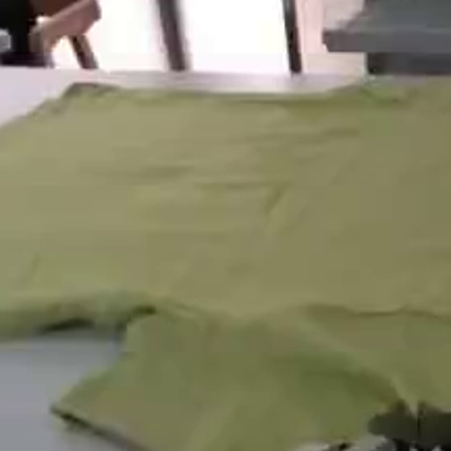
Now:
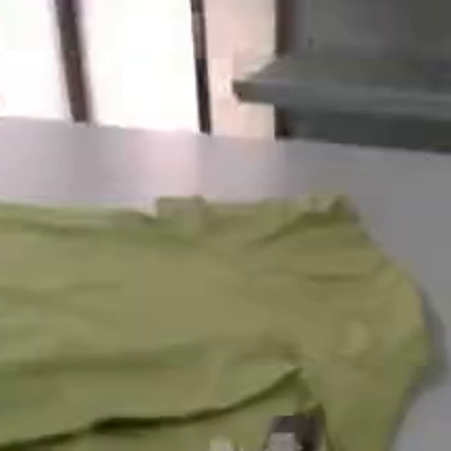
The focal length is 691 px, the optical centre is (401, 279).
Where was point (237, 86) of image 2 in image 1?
[328, 35]
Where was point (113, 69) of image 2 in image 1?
[208, 34]
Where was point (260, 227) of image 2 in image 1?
[354, 156]
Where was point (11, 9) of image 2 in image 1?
out of view
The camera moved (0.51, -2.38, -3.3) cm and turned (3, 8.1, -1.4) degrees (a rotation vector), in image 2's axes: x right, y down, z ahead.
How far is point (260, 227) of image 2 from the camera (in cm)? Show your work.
Match in image 1: (354, 156)
Lens distortion: small
Without the rotation = (354, 156) rotated by (-3, -8.1, 1.4) degrees = (258, 189)
Parallax in y = 189 - 227 = -38 px
Pixels from centre = 189 - 279 = -90 px
Depth = (focal length * move down - pixels from centre * move ahead) / parallax = (691 * (-2.38) - (-90) * (-3.3)) / (-38) = (-1644.58 - 297) / (-38) = -1941.58 / (-38) = 51.1 cm
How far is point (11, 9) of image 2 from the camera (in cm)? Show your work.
Match in image 1: out of view, so can't triangulate
Depth by eye ≈ 192.8 cm
